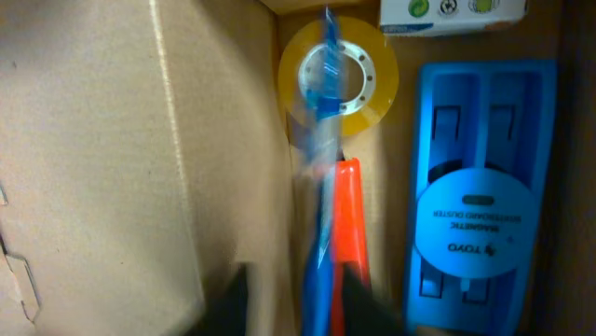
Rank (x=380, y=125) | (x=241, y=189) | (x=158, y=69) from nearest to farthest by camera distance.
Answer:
1. (x=158, y=69)
2. (x=241, y=189)
3. (x=380, y=125)

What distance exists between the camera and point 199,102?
0.292 ft

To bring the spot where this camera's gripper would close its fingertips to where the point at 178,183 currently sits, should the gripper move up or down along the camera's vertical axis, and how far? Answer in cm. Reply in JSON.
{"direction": "up", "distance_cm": 3.0}

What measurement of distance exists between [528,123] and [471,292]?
89 mm

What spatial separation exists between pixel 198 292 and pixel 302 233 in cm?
9.8

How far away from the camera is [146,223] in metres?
0.096

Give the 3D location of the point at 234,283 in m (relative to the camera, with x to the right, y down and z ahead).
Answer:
(-0.016, 0.029, 0.076)

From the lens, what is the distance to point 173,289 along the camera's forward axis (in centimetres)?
10.0

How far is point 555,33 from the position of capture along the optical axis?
132 mm

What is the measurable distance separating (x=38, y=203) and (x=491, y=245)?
0.198m

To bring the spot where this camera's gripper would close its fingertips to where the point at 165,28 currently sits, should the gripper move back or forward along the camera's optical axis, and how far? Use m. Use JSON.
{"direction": "back", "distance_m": 0.020}

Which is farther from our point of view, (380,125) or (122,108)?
(380,125)

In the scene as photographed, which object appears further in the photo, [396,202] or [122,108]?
[396,202]

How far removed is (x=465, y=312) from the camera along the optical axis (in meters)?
0.164

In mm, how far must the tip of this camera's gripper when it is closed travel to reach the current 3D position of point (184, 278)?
35

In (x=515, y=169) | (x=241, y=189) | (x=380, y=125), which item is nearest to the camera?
(x=241, y=189)

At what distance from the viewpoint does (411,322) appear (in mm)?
171

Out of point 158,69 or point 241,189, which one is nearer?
point 158,69

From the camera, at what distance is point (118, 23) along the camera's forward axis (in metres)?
0.076

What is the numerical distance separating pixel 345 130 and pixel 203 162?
81 mm

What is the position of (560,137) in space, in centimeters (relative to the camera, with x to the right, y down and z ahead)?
(11.9, -1.4, 13.6)

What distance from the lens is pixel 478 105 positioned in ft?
0.429

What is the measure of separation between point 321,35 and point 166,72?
0.278 feet

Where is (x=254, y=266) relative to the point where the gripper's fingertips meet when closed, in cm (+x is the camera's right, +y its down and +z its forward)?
(-1.7, 0.6, 2.7)

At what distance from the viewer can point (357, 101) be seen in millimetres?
145

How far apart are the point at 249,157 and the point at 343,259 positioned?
6.9cm

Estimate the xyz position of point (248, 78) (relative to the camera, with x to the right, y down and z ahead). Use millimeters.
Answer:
(-20, -36, 122)
